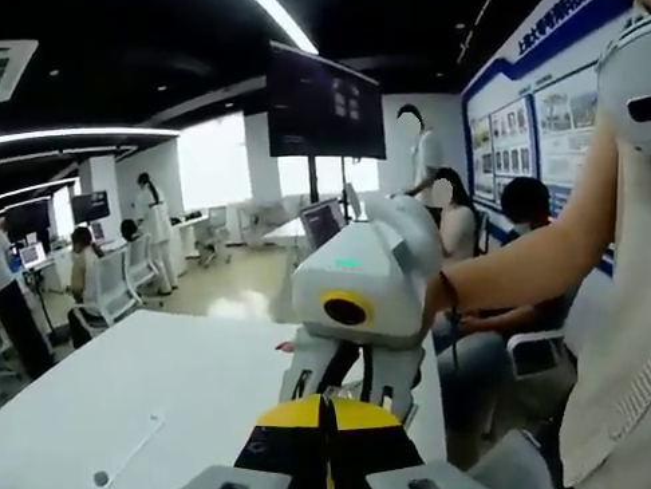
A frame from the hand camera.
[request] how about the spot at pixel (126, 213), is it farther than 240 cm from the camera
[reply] yep
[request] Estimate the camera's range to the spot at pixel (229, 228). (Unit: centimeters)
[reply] That's 503.7 cm.
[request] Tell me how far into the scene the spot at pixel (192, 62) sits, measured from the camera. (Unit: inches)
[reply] Depth: 108.7 in.
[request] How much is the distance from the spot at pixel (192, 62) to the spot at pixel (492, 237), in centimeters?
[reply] Straight line: 443.5 cm.
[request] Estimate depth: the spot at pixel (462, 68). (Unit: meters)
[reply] 3.132 m from the camera.
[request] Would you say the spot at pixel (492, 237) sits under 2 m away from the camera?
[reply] nope
